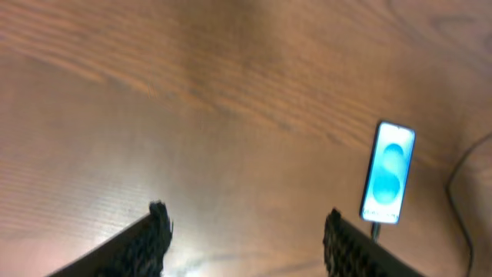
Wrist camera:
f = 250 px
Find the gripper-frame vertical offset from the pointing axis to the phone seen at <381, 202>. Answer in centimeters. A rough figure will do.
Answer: down: 20 centimeters
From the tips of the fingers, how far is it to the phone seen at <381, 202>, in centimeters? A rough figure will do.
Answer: 38 centimeters
